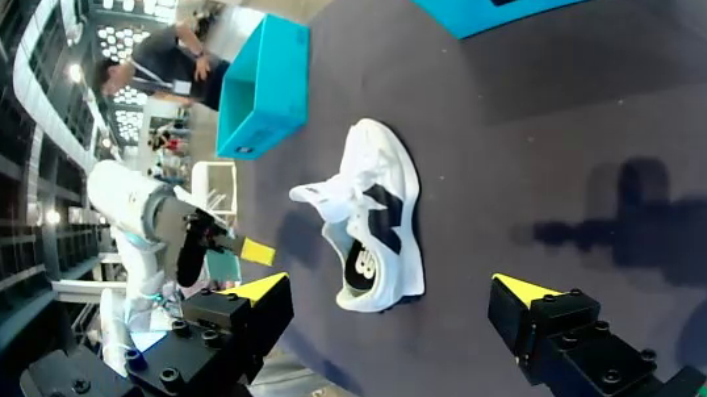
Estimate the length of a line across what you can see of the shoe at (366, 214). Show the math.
Physical size ~ 22.5 cm
Edges: (341, 158), (403, 296)
Size in pixels = sqrt((403 - 341)**2 + (296 - 158)**2) = 151 px
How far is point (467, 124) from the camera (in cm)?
35.9
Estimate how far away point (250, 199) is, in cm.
87.5
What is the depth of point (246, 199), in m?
0.902
